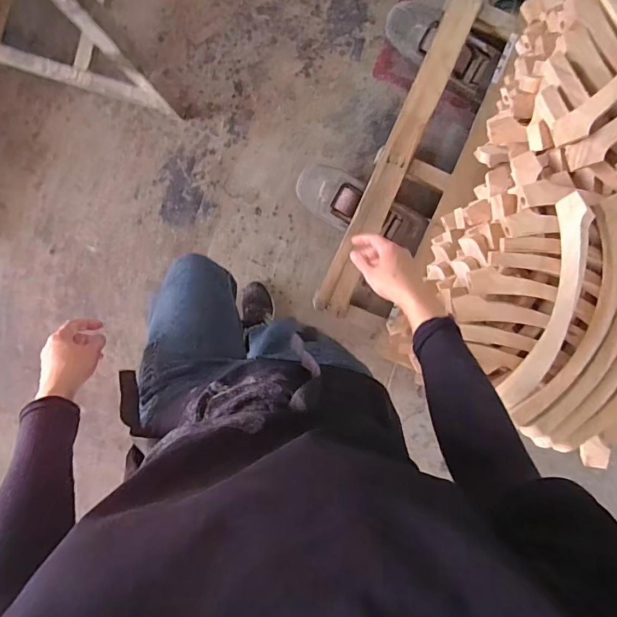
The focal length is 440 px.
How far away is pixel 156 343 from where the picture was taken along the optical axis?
0.65 meters

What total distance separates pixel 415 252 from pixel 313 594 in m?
1.18

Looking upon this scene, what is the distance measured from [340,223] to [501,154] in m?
0.47

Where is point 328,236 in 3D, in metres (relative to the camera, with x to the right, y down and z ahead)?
(0.061, -0.226, 1.335)

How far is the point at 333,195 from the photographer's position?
1251mm

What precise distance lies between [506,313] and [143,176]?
1.06 meters

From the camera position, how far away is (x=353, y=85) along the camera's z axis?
4.134 feet

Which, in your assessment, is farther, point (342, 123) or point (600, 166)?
point (342, 123)

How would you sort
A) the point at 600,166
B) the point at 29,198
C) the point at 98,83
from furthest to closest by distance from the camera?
the point at 29,198, the point at 98,83, the point at 600,166

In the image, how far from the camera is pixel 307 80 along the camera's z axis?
1242mm

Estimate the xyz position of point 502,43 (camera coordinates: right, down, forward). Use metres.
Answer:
(0.532, -0.727, 1.144)

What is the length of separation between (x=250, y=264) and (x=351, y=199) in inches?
14.43

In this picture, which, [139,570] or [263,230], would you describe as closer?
[139,570]

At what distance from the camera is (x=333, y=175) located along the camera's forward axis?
1.23 m

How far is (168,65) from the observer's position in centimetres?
121.4

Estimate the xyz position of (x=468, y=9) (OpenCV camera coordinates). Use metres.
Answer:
(0.426, -0.797, 1.103)

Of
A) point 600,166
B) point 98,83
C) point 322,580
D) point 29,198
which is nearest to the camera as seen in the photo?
point 322,580

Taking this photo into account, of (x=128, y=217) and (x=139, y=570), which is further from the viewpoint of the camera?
(x=128, y=217)

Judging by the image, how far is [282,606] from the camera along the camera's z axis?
0.675 feet

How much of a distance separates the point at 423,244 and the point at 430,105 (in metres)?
0.39

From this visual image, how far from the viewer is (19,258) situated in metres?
1.30

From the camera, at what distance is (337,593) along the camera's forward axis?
0.20 m

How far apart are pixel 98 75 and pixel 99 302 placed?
25.10 inches
